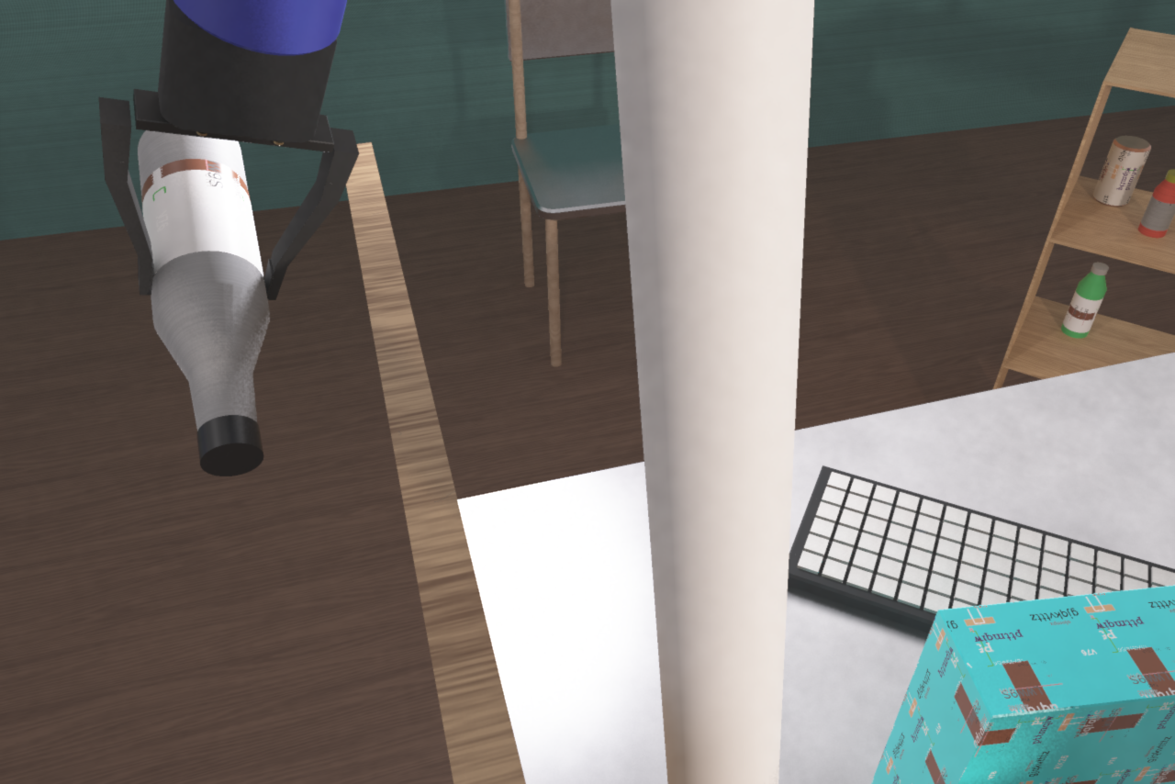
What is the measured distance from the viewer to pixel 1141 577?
2.313 ft

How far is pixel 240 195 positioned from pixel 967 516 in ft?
1.952

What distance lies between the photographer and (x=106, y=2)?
258.3 cm

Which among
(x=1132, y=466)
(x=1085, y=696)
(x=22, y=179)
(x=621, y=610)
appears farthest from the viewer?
(x=22, y=179)

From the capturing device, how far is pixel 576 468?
2.143 m

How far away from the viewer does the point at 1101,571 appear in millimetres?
710

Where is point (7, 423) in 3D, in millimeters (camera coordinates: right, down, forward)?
(-1413, 77, 2273)

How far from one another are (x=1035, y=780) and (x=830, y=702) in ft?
0.625

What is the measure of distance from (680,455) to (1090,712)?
313mm

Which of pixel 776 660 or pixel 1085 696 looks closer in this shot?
pixel 776 660

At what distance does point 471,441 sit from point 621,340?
53.9 cm

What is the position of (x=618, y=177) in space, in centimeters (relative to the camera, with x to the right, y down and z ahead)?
(7.4, -51.7, 225.0)

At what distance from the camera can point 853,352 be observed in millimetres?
2467

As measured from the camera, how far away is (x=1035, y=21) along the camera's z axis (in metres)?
3.286

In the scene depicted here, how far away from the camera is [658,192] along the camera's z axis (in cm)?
19.2

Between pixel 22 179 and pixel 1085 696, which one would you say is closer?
pixel 1085 696

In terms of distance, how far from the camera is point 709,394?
0.216 meters

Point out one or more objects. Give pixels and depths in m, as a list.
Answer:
- bottle [207, 287]: 0.490 m
